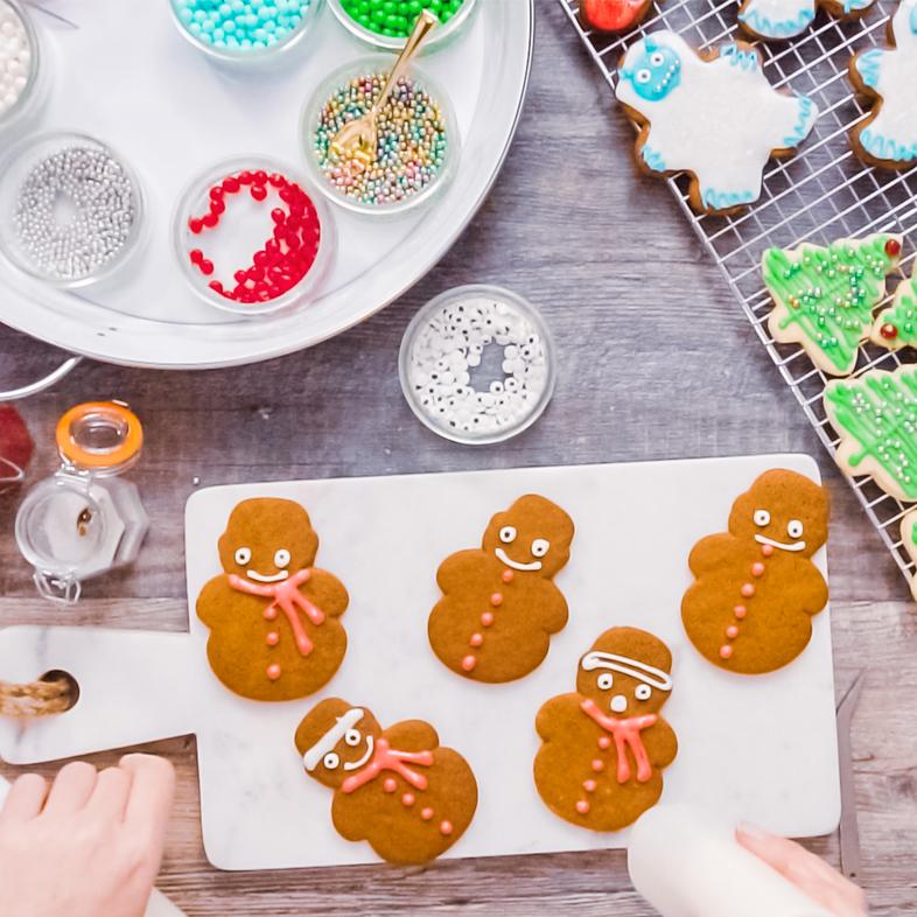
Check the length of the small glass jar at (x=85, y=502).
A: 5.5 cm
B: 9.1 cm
B

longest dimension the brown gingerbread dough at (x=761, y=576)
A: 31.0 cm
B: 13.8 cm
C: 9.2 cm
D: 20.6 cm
C

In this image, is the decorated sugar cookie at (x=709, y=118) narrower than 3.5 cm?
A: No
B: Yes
A

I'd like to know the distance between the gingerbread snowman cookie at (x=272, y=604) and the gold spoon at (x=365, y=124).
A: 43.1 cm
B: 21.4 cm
B

